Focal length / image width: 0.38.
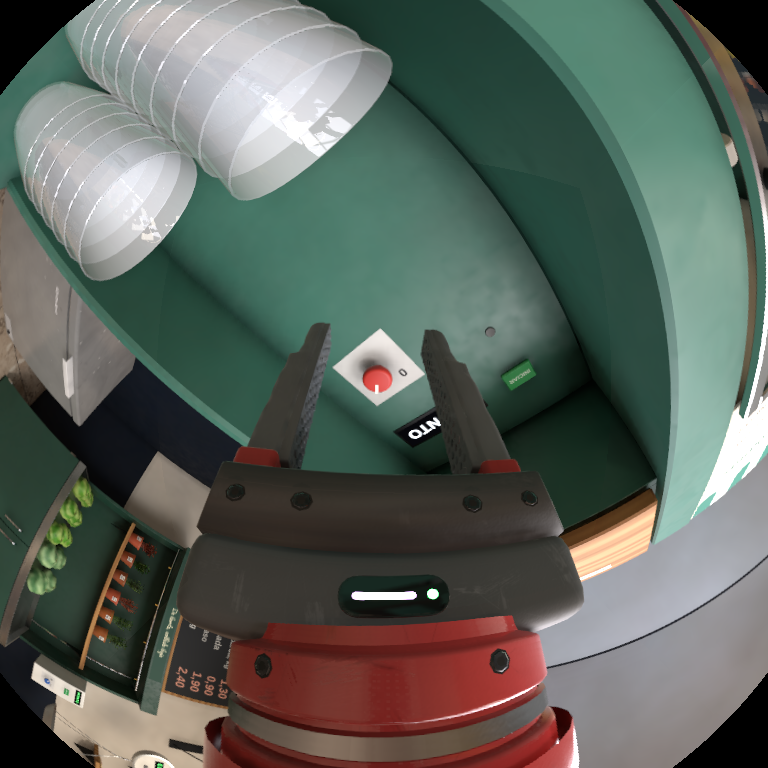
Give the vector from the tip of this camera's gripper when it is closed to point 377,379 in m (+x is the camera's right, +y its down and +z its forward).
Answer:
(-0.003, 0.021, 0.155)

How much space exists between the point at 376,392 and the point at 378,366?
0.032 meters

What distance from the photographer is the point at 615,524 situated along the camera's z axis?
0.203m

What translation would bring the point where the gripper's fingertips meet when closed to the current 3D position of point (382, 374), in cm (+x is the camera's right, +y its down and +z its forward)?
(0.2, 1.6, 15.0)

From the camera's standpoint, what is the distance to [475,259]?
25.5 cm

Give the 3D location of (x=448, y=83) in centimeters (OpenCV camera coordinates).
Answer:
(3.8, -17.6, 10.1)

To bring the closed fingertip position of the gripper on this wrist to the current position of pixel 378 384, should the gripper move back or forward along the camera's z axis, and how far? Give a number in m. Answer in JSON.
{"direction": "forward", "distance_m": 0.159}

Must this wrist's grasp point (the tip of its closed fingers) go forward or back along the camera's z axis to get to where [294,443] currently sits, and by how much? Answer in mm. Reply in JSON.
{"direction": "back", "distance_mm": 81}

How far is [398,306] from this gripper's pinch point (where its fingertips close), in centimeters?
13.8

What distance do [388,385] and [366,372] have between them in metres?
0.029

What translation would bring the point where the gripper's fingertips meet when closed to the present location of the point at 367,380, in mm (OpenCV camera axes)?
(-14, 22, 156)

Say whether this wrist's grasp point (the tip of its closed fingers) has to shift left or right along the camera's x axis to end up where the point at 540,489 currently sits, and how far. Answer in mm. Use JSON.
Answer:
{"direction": "right", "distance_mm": 43}

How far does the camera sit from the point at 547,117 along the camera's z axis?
6.7 centimetres

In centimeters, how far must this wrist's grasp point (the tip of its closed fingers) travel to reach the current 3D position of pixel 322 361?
4.4

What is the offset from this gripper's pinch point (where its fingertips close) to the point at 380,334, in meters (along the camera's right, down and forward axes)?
(0.000, -0.028, 0.146)

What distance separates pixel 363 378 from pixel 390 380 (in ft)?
0.099

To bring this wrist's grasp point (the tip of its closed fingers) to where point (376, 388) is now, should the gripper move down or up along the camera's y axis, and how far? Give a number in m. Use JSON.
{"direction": "down", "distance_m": 0.031}

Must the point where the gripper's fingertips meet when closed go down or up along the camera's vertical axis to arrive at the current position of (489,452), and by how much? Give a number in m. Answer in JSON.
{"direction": "down", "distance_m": 0.048}

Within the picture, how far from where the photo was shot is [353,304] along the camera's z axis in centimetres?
29.3

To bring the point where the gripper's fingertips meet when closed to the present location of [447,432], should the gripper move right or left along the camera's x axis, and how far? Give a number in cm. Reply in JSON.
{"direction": "right", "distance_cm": 2.9}
